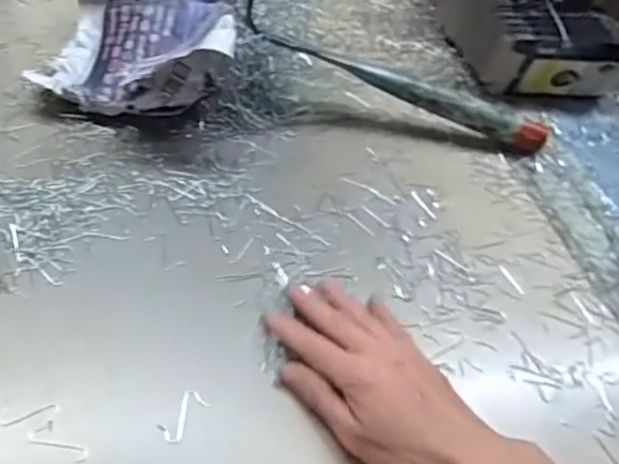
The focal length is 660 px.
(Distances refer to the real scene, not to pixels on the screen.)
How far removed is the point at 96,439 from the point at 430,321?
0.807 ft

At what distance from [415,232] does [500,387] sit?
5.26 inches

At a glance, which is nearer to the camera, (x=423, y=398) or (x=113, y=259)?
(x=423, y=398)

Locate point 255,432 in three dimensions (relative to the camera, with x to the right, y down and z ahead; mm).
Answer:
(-35, 122, 410)

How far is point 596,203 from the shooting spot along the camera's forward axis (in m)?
0.61

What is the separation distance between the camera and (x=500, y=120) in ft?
2.00

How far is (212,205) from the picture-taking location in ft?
1.70

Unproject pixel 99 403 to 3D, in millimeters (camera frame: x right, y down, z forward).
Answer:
(-131, 107, 397)

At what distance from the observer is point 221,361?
1.430 feet

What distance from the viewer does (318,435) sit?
0.41 meters

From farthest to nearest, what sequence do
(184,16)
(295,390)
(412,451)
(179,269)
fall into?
(184,16) > (179,269) > (295,390) > (412,451)

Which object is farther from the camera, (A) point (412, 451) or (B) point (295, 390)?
(B) point (295, 390)

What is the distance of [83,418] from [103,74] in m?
0.33

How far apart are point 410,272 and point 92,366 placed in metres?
0.24

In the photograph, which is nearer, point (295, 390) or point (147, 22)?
point (295, 390)

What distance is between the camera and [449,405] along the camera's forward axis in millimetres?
402

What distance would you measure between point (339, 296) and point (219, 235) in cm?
10.0

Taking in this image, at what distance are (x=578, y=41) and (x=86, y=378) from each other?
0.51 metres

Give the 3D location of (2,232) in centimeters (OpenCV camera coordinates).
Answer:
(-22.6, 0.1, 45.3)

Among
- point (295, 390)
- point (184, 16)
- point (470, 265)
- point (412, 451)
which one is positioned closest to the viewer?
point (412, 451)

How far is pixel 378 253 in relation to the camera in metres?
0.53

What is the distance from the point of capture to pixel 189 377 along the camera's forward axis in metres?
0.42

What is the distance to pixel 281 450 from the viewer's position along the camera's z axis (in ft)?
1.33
